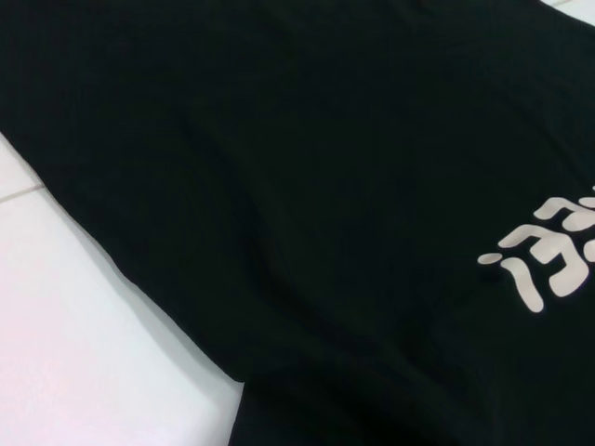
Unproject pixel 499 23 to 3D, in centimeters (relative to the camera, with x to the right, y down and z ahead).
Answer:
(20.1, -19.6, 55.1)

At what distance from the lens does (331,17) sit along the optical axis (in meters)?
0.536

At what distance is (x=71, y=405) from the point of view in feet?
0.840

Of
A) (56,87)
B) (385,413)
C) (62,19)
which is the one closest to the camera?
(385,413)

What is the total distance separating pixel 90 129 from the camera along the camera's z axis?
391mm

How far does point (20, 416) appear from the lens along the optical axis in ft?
0.823

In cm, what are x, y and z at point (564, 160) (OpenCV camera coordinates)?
(19.6, -4.8, 41.1)

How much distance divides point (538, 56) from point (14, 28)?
1.487 ft

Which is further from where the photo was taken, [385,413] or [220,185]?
[220,185]

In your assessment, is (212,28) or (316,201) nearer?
(316,201)

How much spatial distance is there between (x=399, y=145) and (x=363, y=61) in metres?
0.113

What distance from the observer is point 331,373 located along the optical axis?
0.268 m

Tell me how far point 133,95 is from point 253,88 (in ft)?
0.296

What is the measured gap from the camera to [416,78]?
18.63 inches

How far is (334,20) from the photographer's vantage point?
53.0 centimetres

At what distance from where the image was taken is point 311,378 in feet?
0.879

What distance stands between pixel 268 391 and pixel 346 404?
0.120 feet

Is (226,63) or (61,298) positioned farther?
(226,63)

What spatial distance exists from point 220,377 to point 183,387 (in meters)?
0.018

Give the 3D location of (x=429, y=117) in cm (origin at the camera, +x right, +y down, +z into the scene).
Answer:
(10.6, -8.4, 43.7)

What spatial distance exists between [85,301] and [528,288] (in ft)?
0.792

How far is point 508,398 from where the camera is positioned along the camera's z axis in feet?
0.900

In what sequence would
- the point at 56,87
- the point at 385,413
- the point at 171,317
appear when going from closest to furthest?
1. the point at 385,413
2. the point at 171,317
3. the point at 56,87
